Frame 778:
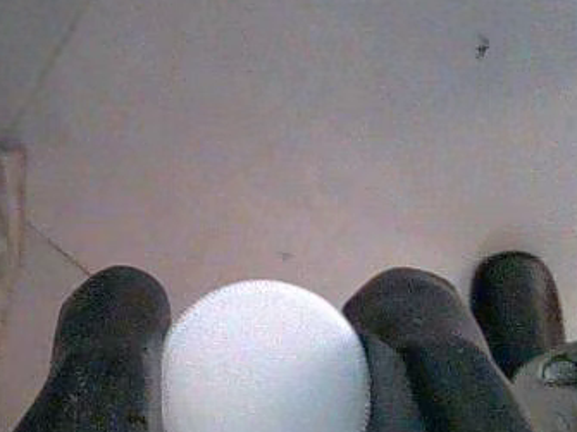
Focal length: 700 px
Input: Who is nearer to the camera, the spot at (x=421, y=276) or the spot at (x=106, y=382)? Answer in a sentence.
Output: Weighing the spot at (x=421, y=276) against the spot at (x=106, y=382) for camera distance, the nearer is the spot at (x=106, y=382).
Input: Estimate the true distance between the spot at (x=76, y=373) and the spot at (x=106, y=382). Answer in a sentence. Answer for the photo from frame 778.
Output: In the real scene, the spot at (x=76, y=373) and the spot at (x=106, y=382) are separated by 5 millimetres, point to point.
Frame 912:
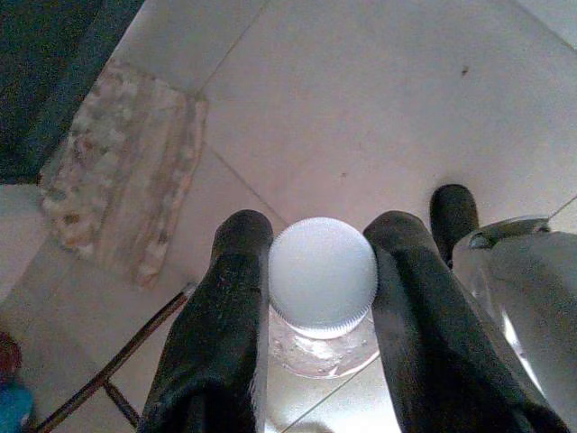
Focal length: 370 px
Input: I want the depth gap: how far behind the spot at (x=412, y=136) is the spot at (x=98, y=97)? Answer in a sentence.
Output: The spot at (x=98, y=97) is farther from the camera than the spot at (x=412, y=136) by 130 millimetres.
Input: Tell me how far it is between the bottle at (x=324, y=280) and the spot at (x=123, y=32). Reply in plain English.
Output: Straight-line distance, the bottle at (x=324, y=280) to the spot at (x=123, y=32): 777 millimetres.
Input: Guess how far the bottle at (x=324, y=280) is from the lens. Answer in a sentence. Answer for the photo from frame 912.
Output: The image puts the bottle at (x=324, y=280) at a depth of 85 millimetres.
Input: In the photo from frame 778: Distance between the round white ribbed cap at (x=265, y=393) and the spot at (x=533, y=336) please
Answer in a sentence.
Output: From the round white ribbed cap at (x=265, y=393) to the spot at (x=533, y=336) it is 540 millimetres.
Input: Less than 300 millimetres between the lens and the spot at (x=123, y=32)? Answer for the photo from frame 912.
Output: no
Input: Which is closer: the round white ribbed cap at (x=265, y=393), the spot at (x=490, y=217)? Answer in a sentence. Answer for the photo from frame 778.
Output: From the camera's viewpoint, the closer of the round white ribbed cap at (x=265, y=393) and the spot at (x=490, y=217) is the round white ribbed cap at (x=265, y=393).
